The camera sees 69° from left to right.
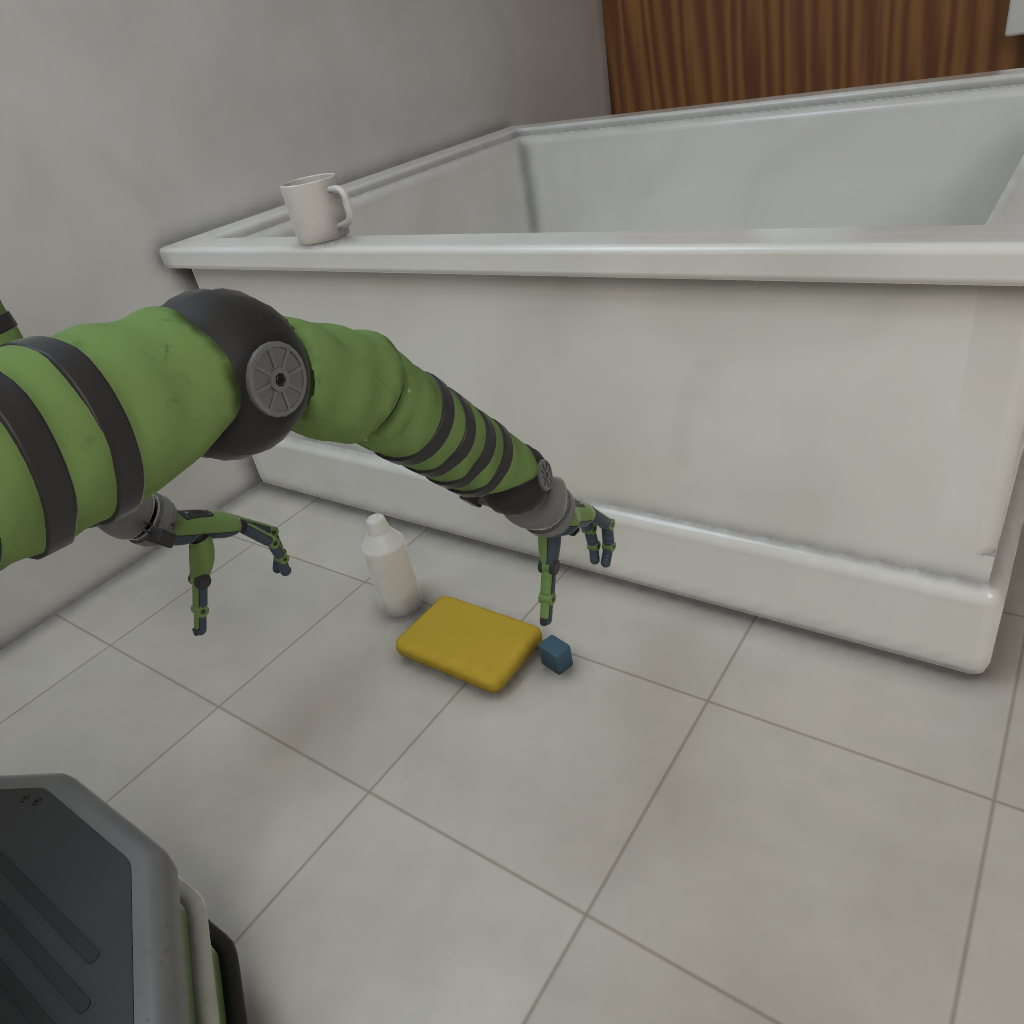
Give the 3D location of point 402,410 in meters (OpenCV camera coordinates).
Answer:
(-0.081, -0.075, 0.555)

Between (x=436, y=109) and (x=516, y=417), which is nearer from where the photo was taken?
(x=516, y=417)

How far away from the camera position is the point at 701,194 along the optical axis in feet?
6.195

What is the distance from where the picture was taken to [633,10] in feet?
7.954

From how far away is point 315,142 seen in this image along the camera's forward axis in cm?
167.7

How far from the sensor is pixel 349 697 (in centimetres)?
109.7

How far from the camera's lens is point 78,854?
627mm

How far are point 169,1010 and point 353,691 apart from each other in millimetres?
597

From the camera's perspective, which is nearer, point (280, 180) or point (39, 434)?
point (39, 434)

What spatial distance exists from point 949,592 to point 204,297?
34.12 inches

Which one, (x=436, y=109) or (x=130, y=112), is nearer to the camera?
(x=130, y=112)

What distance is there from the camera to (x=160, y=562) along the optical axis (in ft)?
4.950

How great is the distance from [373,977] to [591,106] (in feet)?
8.518

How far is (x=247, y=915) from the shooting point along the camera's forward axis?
0.836m

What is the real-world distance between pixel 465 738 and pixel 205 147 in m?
1.253

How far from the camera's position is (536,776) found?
0.926m

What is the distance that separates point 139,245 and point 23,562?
0.624 m

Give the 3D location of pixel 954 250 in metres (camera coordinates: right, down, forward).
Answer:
(0.411, -0.243, 0.693)

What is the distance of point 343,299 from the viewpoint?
1.251m

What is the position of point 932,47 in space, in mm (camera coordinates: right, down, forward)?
(1155, -1276, 2050)

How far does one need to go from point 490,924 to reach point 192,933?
0.297 m

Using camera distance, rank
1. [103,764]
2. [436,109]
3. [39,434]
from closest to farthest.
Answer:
[39,434]
[103,764]
[436,109]

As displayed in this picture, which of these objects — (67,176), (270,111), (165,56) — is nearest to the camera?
(67,176)
